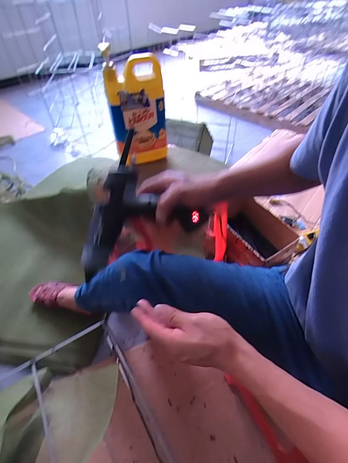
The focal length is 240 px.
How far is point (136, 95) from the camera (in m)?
0.611
